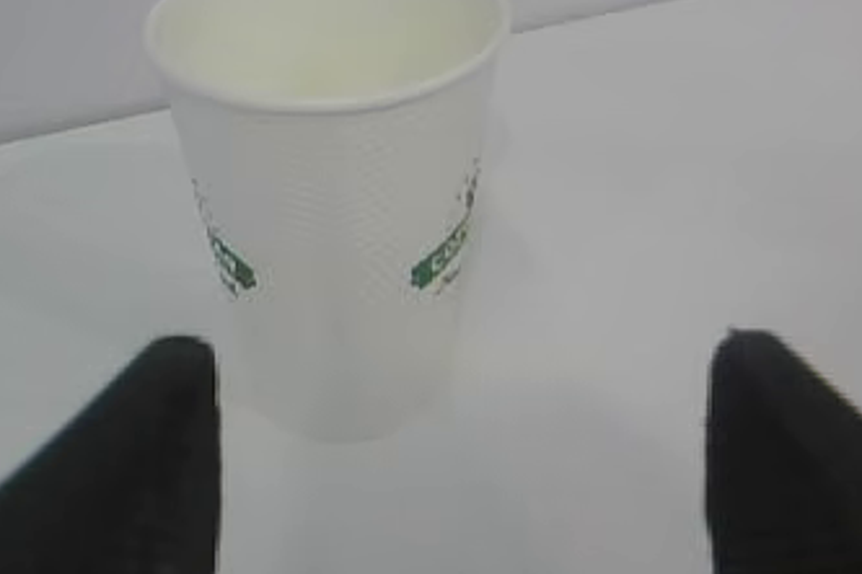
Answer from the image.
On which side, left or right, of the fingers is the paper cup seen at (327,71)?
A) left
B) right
A
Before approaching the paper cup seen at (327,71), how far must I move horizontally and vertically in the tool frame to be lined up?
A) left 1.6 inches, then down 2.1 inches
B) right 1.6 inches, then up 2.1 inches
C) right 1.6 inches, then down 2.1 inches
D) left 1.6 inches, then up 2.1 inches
A
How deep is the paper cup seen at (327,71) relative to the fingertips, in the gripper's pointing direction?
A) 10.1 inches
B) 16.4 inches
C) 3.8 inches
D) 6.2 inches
A
